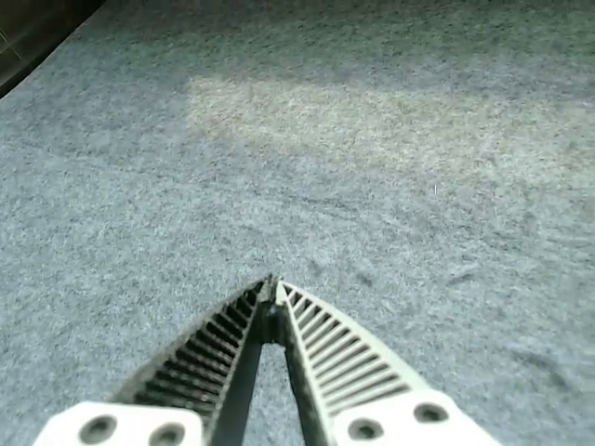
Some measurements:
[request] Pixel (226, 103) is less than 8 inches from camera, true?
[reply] no
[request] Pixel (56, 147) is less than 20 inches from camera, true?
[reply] yes
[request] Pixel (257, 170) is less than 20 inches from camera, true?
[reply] yes
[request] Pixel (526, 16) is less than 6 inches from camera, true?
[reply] no
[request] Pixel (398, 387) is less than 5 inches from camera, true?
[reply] yes
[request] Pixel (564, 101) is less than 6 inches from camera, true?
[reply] no
